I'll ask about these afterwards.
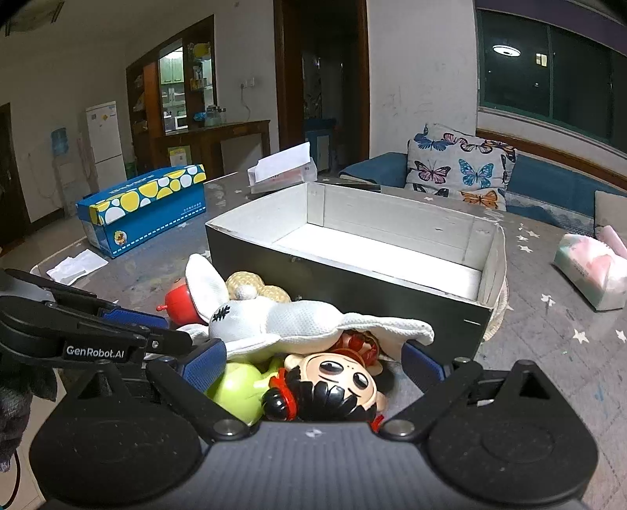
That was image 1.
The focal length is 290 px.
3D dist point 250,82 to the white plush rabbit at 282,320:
112.9 inches
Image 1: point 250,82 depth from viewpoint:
90.6 inches
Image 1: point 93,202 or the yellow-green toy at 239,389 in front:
the yellow-green toy at 239,389
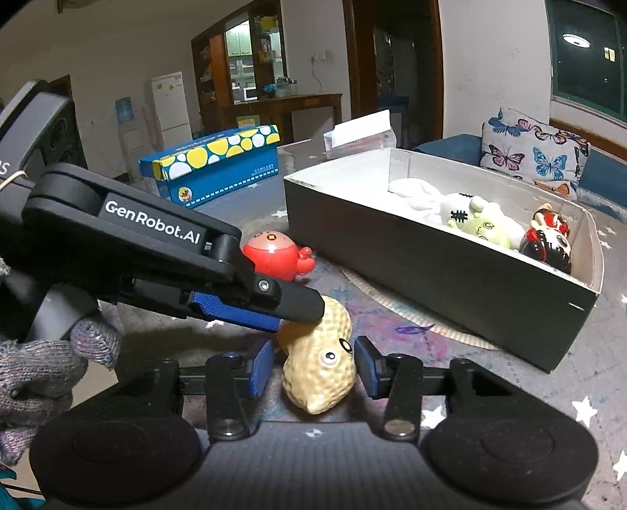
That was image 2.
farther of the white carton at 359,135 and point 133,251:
the white carton at 359,135
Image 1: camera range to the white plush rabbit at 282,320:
6.9 inches
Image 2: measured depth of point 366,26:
73.7 inches
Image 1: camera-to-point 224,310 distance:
7.8 inches
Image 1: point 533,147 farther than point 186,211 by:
40.4 inches
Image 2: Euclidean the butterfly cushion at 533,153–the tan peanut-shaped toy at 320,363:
66.1 inches
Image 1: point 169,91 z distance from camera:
131.7 inches
